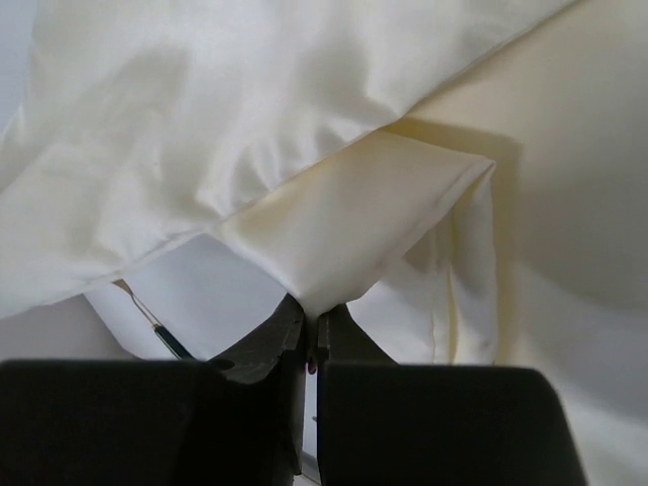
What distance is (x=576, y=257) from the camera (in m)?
0.12

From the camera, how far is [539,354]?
0.14 m

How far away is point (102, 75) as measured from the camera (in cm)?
20.3

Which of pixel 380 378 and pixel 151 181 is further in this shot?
pixel 151 181

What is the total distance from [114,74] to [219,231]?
0.315ft

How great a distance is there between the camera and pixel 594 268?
0.377 feet

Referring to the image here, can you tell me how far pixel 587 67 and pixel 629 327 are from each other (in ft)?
0.25

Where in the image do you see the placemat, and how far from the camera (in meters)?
(354, 214), 0.138 meters

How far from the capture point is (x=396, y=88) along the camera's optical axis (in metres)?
0.12

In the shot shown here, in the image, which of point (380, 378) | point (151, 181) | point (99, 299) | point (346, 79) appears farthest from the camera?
point (99, 299)

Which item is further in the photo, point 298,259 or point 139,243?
point 139,243

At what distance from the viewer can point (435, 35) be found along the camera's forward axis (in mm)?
104

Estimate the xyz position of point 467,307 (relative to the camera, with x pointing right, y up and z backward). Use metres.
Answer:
(0.050, -0.025, -0.149)

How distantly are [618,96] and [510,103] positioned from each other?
0.079ft

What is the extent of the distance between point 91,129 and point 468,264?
218 mm

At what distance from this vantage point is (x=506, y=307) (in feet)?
0.47

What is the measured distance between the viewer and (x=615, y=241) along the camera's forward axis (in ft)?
0.35

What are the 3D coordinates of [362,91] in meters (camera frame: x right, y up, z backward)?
(0.009, 0.046, -0.124)
